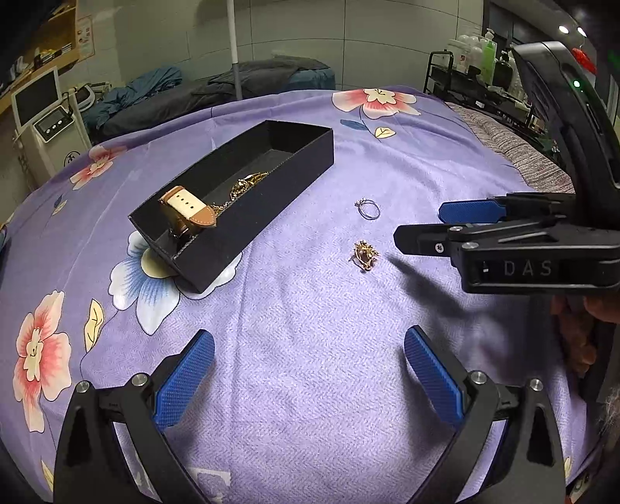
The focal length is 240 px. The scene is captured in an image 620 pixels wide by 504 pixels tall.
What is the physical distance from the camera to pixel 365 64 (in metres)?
0.945

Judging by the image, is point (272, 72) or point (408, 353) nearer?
point (408, 353)

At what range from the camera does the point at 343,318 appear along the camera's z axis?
0.452 feet

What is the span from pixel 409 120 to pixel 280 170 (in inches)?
10.00

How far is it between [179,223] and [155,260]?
0.133ft

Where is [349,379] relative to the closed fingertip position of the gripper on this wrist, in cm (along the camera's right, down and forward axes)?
(2.2, 2.7, -1.6)

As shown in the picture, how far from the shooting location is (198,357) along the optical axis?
0.307ft

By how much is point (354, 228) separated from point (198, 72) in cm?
190.7

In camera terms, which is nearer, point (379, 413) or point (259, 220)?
point (379, 413)

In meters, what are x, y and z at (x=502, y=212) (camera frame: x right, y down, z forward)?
(0.139, -0.036, 0.127)

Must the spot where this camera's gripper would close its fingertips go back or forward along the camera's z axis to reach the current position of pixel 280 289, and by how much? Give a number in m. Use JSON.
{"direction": "forward", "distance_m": 0.024}

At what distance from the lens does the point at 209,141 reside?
324 millimetres

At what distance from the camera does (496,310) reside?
12.1cm

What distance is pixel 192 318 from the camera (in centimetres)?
14.5

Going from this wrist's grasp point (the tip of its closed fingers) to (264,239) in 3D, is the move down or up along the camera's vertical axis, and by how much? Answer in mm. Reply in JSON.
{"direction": "up", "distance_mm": 53}

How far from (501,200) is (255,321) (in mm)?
193

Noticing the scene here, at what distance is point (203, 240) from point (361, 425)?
143 millimetres

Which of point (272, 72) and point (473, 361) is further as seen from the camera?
point (272, 72)

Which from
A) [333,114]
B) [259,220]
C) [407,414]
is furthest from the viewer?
[333,114]

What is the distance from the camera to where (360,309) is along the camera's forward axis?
14.0 centimetres

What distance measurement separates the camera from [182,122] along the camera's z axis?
35.9 cm

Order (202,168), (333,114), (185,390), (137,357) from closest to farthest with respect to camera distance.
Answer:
1. (185,390)
2. (137,357)
3. (202,168)
4. (333,114)

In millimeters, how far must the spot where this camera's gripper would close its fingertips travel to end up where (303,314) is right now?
13

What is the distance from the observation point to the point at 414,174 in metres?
0.209

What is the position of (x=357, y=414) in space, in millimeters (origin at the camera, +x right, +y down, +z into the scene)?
(25, 78, 102)

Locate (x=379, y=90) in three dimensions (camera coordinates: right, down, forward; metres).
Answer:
(0.127, -0.314, 0.339)

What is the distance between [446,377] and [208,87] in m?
0.995
